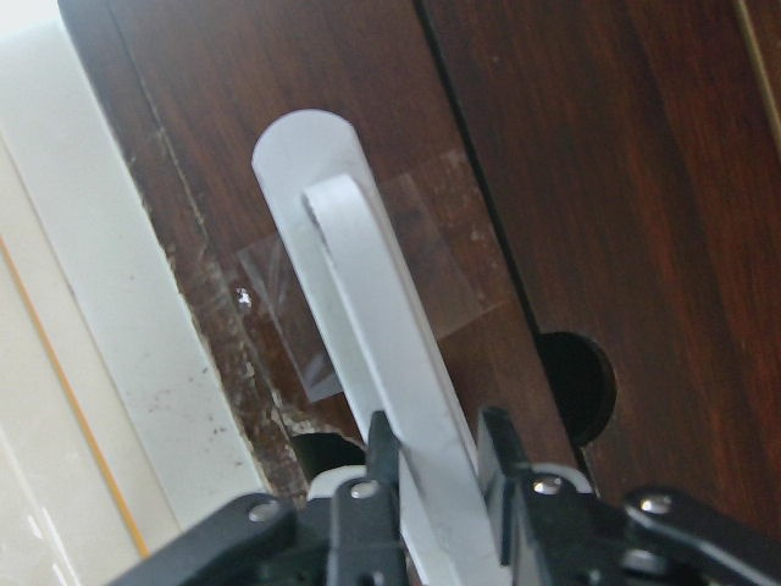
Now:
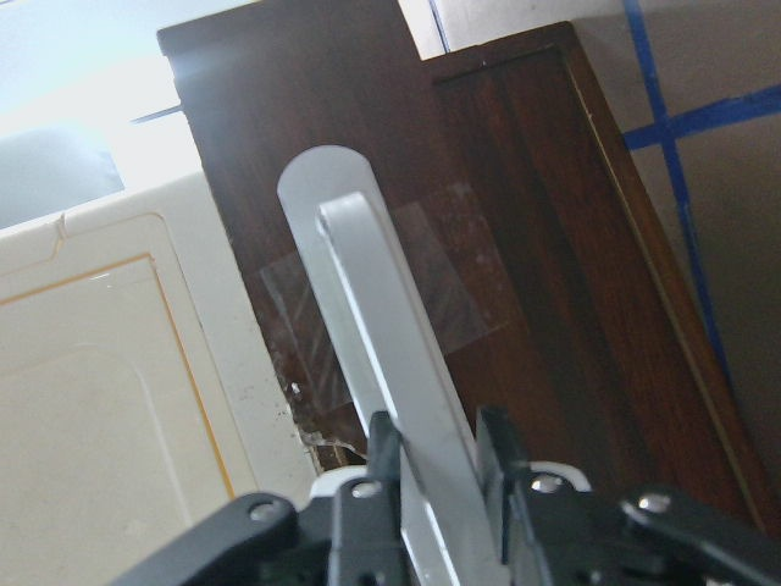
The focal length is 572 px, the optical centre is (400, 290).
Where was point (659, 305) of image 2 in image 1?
out of view
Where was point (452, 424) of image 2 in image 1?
moved
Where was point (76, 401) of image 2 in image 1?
out of view
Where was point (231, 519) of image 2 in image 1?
on the gripper
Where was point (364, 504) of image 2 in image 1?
on the gripper
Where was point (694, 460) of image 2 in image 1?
out of view
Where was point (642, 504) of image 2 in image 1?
on the gripper
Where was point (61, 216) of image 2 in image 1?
out of view
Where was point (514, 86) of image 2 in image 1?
out of view
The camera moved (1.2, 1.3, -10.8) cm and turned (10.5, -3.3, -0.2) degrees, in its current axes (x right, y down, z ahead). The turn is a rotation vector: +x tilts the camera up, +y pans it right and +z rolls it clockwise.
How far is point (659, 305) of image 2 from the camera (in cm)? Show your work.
Same point in image 1: out of view, so can't triangulate
Depth by eye ≈ 28.9 cm
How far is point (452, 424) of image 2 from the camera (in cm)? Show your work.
Same point in image 1: it moved, so can't triangulate
Depth by eye ≈ 14.3 cm
